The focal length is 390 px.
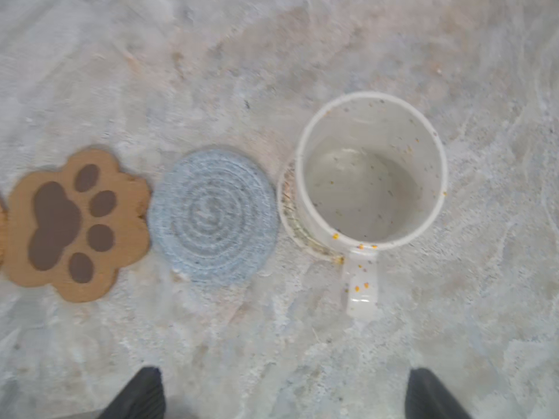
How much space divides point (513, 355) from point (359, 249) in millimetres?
172

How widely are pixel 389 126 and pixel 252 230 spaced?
133 millimetres

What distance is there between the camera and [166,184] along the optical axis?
12.93 inches

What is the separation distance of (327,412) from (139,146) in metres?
0.253

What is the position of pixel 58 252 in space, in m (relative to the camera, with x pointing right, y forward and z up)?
(-0.179, 0.322, -0.031)

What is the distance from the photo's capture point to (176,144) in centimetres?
34.1

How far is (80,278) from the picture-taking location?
12.52 inches

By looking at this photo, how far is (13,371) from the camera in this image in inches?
12.42

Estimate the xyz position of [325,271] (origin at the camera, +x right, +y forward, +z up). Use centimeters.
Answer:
(3.6, 32.0, -4.6)

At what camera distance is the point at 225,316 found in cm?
31.7

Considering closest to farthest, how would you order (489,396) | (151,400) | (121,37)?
(151,400), (489,396), (121,37)

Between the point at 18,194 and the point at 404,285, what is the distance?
1.073 ft

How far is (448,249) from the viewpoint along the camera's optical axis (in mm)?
319

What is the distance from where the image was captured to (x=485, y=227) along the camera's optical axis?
320 millimetres

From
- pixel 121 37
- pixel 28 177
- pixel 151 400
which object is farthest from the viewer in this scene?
pixel 121 37

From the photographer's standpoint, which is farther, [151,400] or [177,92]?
[177,92]

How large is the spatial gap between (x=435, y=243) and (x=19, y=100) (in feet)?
1.268

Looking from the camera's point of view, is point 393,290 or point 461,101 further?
point 461,101

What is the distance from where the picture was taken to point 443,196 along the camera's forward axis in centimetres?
22.4

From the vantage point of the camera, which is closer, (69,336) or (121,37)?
(69,336)

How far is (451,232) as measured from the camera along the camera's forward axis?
32.1 centimetres

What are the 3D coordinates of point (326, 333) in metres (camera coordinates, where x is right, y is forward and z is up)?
(0.036, 0.312, -0.088)

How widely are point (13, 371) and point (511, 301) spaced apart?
15.34 inches
